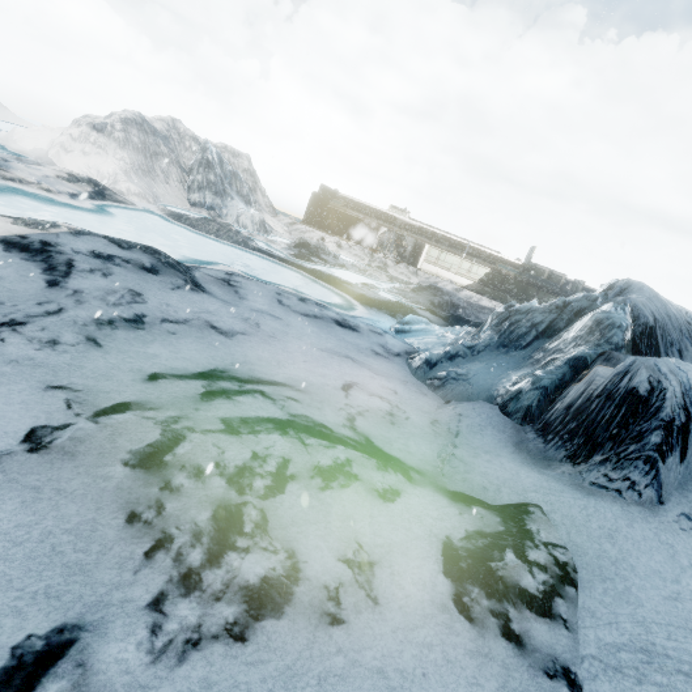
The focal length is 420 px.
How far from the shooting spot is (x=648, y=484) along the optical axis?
22.5ft

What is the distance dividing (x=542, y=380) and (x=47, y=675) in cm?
989

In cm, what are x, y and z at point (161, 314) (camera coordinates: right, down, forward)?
(-432, -75, 998)

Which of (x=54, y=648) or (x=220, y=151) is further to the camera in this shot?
(x=220, y=151)

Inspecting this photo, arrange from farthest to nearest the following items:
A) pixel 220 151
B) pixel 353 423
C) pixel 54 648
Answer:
pixel 220 151
pixel 353 423
pixel 54 648

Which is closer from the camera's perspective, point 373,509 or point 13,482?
point 13,482

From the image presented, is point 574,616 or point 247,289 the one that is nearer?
point 574,616

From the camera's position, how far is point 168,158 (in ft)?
107

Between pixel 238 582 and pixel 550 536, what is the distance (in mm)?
4466

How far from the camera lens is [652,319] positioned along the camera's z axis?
11498 millimetres

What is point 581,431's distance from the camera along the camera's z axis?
27.7 feet

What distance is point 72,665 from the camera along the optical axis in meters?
3.15

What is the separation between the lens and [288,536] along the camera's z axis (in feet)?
15.5

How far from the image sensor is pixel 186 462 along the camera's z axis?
5282 millimetres

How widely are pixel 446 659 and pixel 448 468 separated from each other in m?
3.78

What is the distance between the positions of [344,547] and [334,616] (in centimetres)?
81

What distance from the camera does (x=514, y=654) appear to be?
4386mm

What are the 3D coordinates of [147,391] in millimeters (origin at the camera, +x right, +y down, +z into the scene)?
(-3158, 719, 6812)

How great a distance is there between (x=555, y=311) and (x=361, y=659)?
38.5ft

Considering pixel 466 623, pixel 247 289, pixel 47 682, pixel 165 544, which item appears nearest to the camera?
pixel 47 682

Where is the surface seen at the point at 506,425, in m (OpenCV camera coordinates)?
(3.87, 1.90, 9.98)

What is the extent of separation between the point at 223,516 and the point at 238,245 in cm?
2173

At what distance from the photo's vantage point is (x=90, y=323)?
27.4 feet
